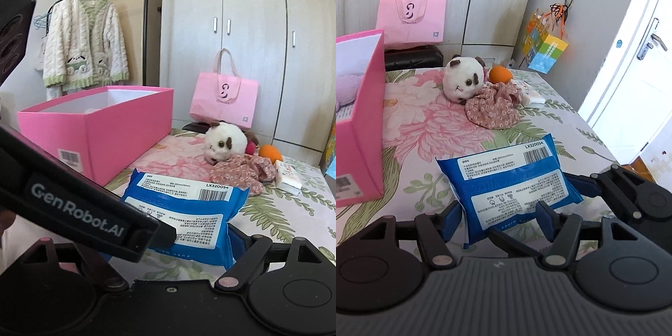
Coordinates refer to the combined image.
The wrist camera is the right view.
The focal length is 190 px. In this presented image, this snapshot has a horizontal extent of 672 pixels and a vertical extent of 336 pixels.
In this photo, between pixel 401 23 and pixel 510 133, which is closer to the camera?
pixel 510 133

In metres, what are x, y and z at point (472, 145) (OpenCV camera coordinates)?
(-0.044, -0.031, 0.258)

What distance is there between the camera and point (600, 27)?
0.515 meters

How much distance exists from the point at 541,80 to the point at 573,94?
34.6 cm

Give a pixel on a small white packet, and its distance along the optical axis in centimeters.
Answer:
(534,96), 34.3 centimeters

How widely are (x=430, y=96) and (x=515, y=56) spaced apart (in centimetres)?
99.0

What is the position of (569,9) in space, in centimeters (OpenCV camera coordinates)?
(30.2, -70.3, 60.6)

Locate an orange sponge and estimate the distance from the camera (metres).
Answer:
(499, 74), 0.360 metres

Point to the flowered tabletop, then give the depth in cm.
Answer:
[412, 129], 24.9 cm

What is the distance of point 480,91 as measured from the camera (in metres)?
0.291

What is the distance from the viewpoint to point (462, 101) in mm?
304

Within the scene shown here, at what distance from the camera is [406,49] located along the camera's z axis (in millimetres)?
679

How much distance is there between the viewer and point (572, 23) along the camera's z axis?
622 millimetres

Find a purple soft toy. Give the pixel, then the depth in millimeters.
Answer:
[343,93], 220 millimeters

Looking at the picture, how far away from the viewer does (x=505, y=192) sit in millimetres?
166

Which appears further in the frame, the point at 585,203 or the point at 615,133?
the point at 615,133

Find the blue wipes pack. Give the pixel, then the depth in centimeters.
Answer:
(511,188), 16.8 centimeters

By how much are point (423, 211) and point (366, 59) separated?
31.2 centimetres

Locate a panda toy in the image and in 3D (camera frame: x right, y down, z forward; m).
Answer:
[461, 80], at (-0.064, -0.134, 0.270)

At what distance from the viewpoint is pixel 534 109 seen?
35.4cm

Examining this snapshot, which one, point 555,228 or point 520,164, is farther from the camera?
point 520,164

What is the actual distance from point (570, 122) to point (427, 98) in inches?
10.75

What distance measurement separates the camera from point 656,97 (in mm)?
780
